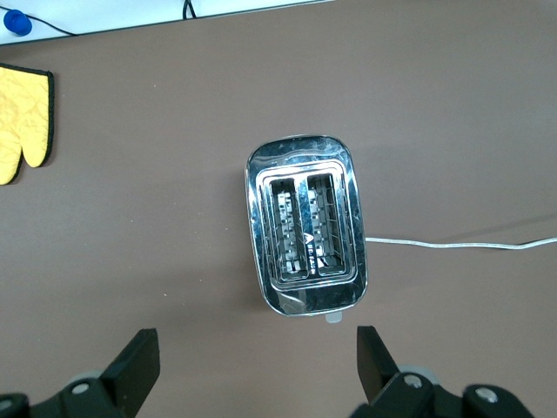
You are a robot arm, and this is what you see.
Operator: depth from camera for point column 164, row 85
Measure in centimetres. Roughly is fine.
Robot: Approximately 64 centimetres.
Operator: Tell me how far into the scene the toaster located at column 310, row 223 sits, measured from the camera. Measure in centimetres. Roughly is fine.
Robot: 46 centimetres from the camera.
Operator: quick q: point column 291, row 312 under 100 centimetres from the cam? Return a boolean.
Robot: True
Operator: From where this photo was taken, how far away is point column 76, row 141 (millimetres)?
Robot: 641 millimetres, roughly.
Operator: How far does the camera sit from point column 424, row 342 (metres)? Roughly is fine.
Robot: About 0.64 metres.
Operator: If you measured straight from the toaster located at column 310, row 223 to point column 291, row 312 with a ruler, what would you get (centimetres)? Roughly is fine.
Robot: They're about 13 centimetres apart.
